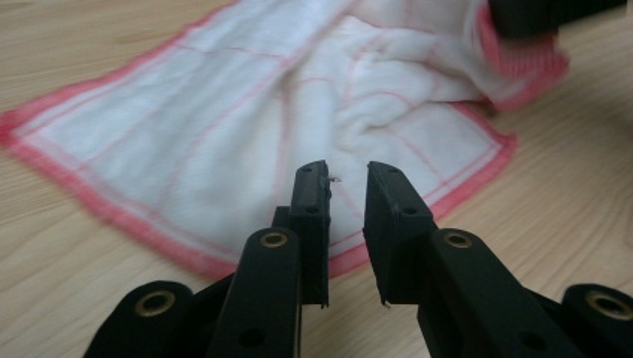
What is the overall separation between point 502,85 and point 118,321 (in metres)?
0.181

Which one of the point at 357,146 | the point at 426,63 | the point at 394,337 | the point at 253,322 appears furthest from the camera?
the point at 426,63

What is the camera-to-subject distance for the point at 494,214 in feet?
0.476

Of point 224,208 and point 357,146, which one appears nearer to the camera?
point 224,208

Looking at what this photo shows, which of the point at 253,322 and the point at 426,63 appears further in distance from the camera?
the point at 426,63

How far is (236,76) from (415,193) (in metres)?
0.121

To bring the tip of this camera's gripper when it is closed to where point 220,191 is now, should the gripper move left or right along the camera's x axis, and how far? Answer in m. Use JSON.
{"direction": "left", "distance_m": 0.051}

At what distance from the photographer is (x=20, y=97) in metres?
0.155

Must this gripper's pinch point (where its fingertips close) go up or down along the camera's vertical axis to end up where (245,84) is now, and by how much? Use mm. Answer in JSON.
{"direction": "up", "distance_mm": 50}

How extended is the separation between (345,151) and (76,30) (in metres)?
0.169

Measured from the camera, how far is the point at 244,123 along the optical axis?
154 mm

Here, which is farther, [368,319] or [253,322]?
[368,319]

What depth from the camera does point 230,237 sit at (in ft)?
0.423

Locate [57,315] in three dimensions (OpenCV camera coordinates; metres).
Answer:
(-0.088, 0.046, 0.110)

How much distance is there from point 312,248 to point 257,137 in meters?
0.089

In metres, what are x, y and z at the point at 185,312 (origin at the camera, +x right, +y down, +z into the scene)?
(-0.023, 0.023, 0.056)

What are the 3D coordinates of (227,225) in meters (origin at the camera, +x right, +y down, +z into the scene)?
(-0.036, 0.019, 0.131)

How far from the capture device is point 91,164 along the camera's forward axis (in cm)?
14.0

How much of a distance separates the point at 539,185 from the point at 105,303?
191 mm

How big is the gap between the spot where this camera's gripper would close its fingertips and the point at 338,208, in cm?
2.9

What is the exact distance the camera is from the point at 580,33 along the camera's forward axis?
22.9 centimetres

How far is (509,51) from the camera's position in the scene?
0.142 meters

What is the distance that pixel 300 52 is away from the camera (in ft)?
0.572

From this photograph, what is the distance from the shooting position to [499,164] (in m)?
0.160

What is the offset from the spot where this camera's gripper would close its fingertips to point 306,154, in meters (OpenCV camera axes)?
(-0.014, -0.013, 0.036)

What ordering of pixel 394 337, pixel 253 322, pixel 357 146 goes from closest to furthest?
pixel 253 322
pixel 394 337
pixel 357 146
